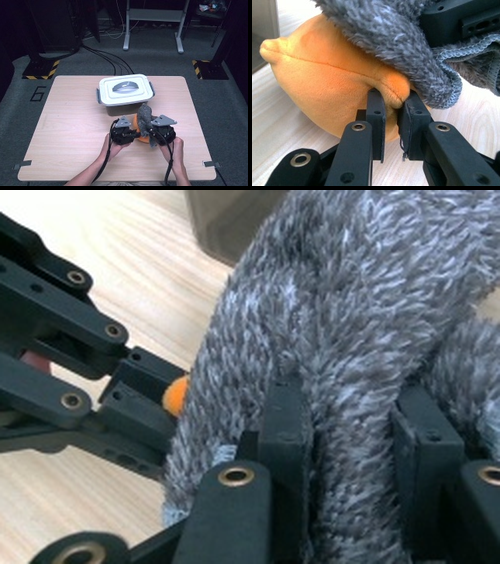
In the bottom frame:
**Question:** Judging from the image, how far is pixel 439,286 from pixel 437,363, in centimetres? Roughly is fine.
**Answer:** 2 centimetres

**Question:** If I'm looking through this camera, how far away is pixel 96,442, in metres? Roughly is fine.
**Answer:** 0.12 metres

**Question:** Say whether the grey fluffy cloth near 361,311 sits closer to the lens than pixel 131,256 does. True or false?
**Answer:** true

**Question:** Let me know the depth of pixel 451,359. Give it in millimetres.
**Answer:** 90 millimetres

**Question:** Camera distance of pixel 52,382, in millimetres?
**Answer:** 114 millimetres

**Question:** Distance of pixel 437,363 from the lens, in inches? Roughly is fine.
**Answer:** 4 inches

